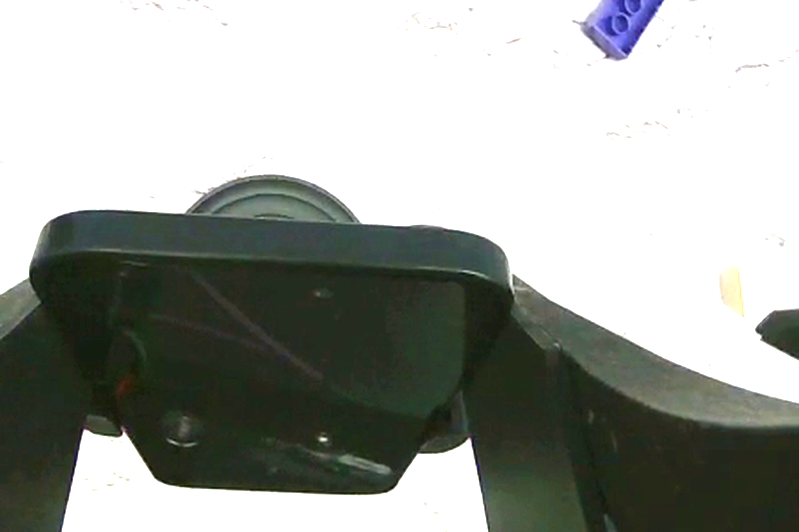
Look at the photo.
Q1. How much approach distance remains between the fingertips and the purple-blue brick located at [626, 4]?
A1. 26.8 cm in the pointing direction.

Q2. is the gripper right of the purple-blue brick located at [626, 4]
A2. No

